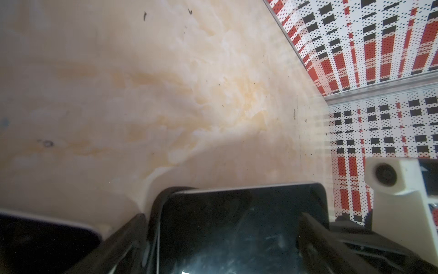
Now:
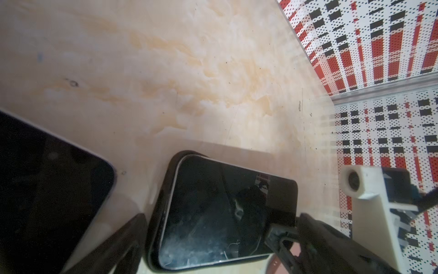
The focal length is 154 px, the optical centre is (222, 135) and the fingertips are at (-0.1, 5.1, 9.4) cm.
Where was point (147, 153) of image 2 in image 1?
[137, 201]
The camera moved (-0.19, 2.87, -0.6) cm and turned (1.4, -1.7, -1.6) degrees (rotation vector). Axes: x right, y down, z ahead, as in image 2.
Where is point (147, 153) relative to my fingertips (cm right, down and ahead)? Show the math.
Same point in image 1: (137, 201)
Lens distortion: small
Without the rotation = (137, 201) rotated by (-1.4, 1.7, 1.6) degrees = (140, 202)
Shift in y = 202 − 153 = 49 px
Pixels from centre = 202 − 135 = 67 px
Depth = (focal length × move down − pixels from centre × move ahead) ÷ shift = (154 × 2.87 − 67 × (-0.6)) ÷ 49 = (441.98 − (-40.2)) ÷ 49 = 482.18 ÷ 49 = 9.8 cm
Right of the camera = (x − centre x) × depth ÷ focal length = (147 − 222) × 9.8 ÷ 154 = -4.8 cm
Down from the camera = (y − centre y) × depth ÷ focal length = (153 − 135) × 9.8 ÷ 154 = 1.1 cm
Offset = (right, down, depth) − fingertips = (-4.8, 1.1, 9.8) − (-0.1, 5.1, 9.4) = (-4.7, -4.0, 0.4) cm
Would the fingertips close on that exact spot? no
